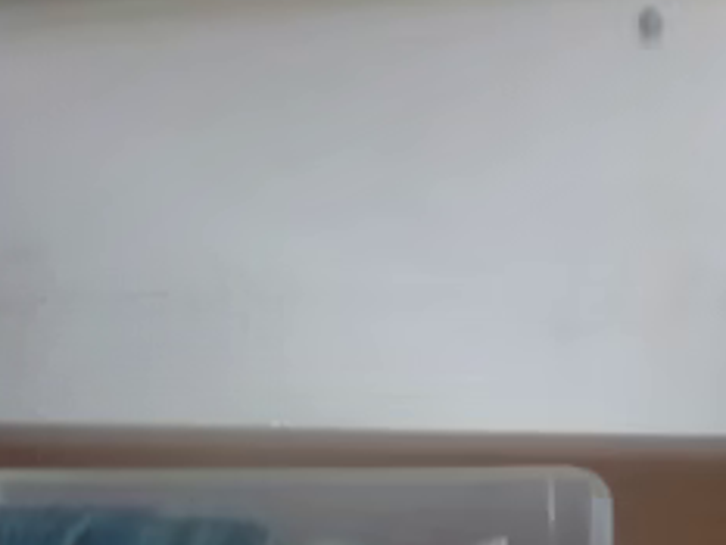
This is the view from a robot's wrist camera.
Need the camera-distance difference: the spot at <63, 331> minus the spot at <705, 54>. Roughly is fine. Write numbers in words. twenty-five centimetres
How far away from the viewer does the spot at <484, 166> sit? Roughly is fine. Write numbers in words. seventy-five centimetres
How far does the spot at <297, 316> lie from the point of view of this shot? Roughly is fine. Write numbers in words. eighty-five centimetres
